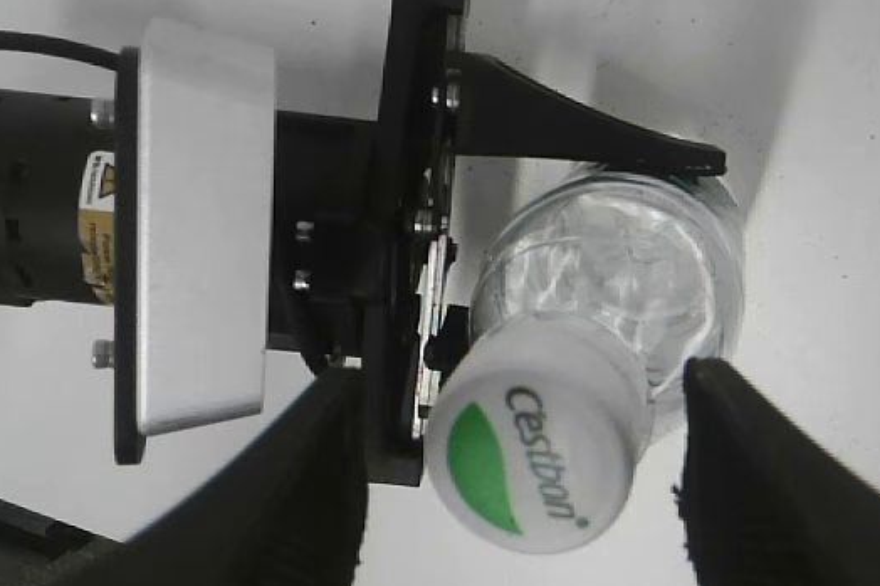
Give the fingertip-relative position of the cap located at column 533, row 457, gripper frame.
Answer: 0.1 centimetres to the right, 0.1 centimetres down, 0.6 centimetres back.
